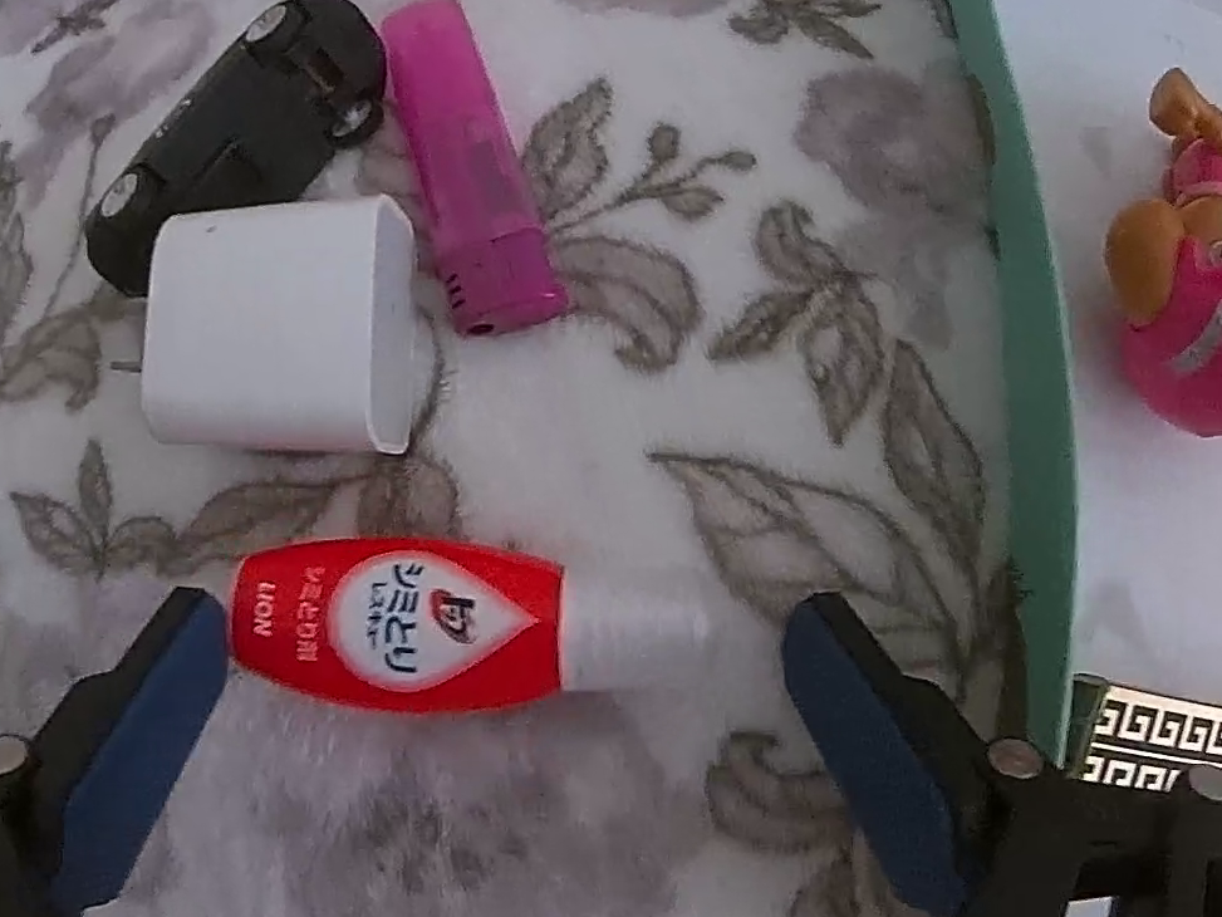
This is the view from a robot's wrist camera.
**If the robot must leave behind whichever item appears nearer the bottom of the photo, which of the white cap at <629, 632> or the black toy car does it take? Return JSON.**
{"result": "the black toy car"}

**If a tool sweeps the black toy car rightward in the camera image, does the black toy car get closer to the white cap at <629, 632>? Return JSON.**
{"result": "yes"}

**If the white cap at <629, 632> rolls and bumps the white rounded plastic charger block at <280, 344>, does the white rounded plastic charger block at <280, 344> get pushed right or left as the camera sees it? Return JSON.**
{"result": "left"}

